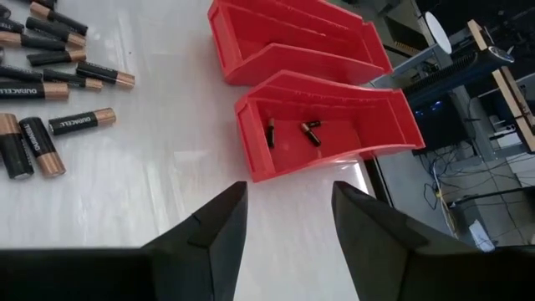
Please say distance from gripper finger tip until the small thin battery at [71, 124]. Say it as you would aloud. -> twenty-one centimetres
